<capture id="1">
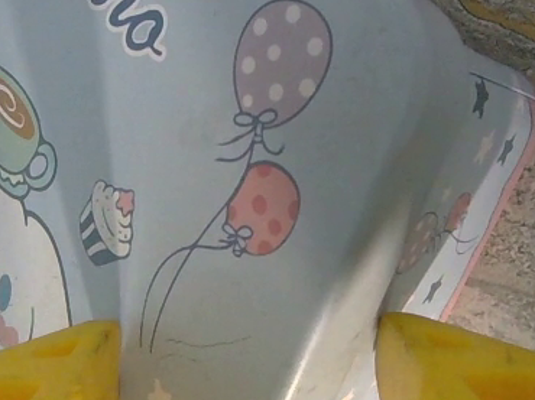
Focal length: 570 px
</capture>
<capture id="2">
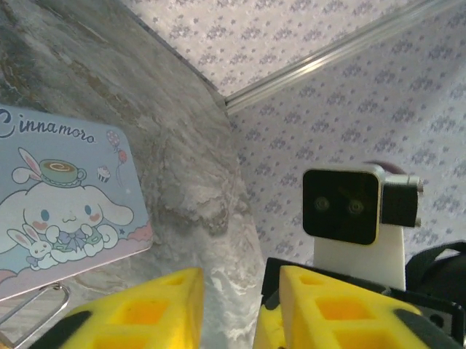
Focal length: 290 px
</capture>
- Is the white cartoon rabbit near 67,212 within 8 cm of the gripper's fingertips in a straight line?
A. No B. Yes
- A
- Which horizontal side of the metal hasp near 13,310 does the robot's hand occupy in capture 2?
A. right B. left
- A
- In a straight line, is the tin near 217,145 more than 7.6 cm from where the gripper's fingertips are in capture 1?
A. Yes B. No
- B
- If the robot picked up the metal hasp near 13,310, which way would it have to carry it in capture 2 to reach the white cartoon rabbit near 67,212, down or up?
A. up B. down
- A
